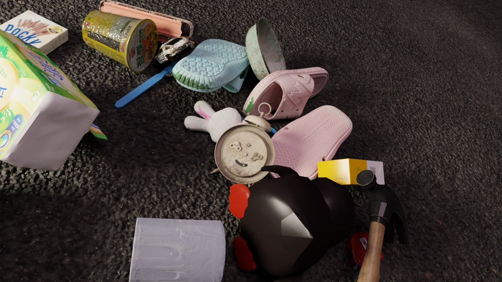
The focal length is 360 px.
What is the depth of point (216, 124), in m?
0.615
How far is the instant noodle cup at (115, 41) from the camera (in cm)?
66.1
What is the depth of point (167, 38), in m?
0.728
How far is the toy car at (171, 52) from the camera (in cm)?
67.1
